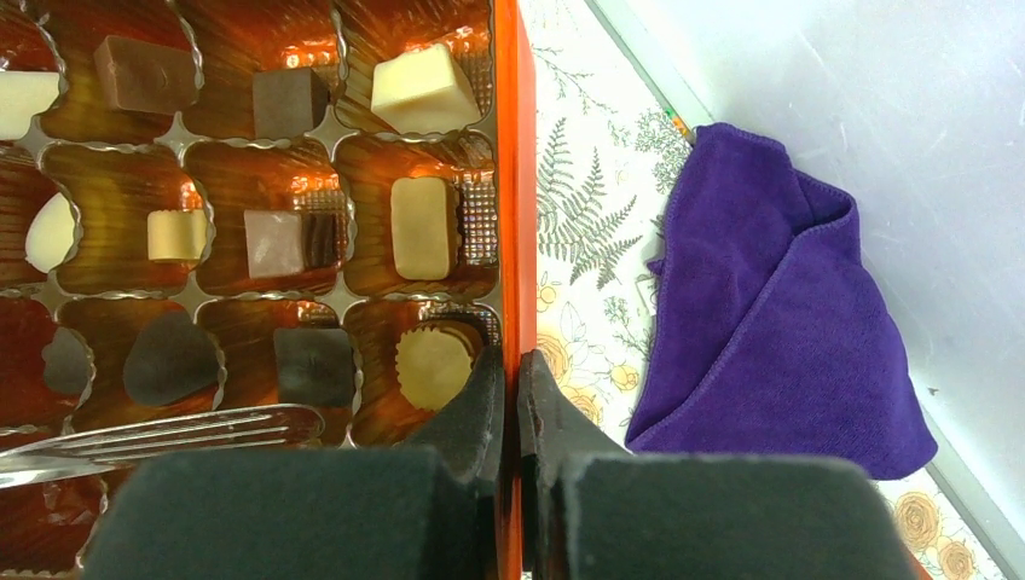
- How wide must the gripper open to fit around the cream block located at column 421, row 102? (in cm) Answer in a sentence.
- Width-wise, the cream block located at column 421, row 102 comes in at 2.8 cm.
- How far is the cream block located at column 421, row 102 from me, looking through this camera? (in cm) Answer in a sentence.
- The cream block located at column 421, row 102 has a depth from the camera of 14.7 cm.
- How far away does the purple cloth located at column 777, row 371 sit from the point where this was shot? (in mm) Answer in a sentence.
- The distance from the camera to the purple cloth located at column 777, row 371 is 303 mm.
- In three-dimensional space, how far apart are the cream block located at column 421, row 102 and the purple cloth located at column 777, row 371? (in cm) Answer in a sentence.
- The purple cloth located at column 777, row 371 lies at a distance from the cream block located at column 421, row 102 of about 25.7 cm.
